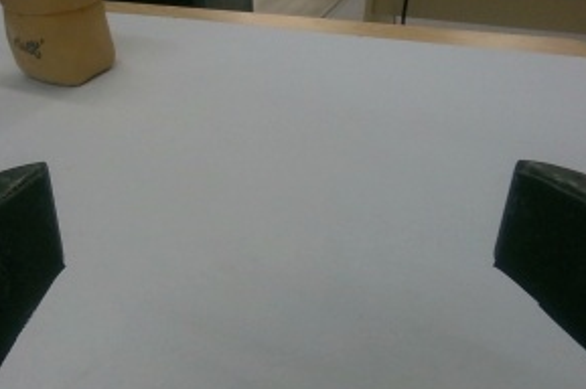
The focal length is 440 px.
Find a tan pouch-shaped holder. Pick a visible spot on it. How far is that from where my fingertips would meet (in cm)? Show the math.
Where the fingertips would meet: at (281, 214), depth ≈ 11.2 cm
Tan pouch-shaped holder: at (59, 25), depth ≈ 32.8 cm
Ahead = object depth - fingertip depth = 32.8 - 11.2 = 21.6 cm
Right of the fingertips ≈ -14.8 cm
Down from the fingertips ≈ -12.8 cm
Total distance = √(ahead² + right² + down²) = √(21.6² + (-14.8)² + (-12.8)²) = 29.1 cm
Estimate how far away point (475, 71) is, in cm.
33.3
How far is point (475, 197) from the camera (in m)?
0.22
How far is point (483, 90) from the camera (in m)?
0.31
